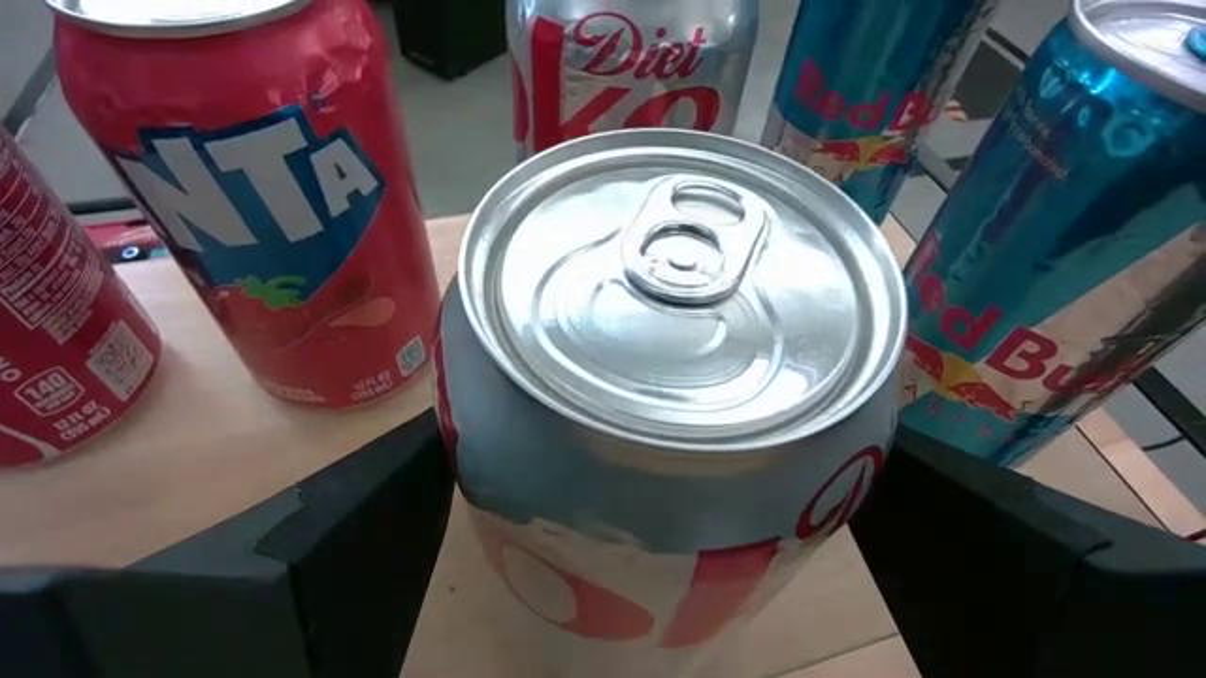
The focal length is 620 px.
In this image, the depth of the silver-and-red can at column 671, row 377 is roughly 3 inches.
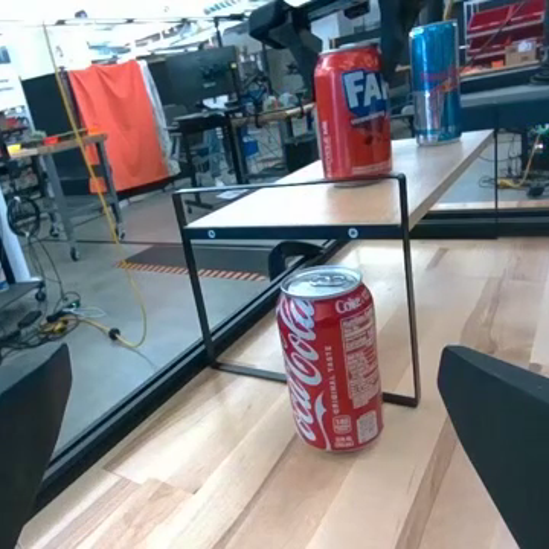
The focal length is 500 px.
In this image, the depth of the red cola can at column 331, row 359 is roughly 12 inches.
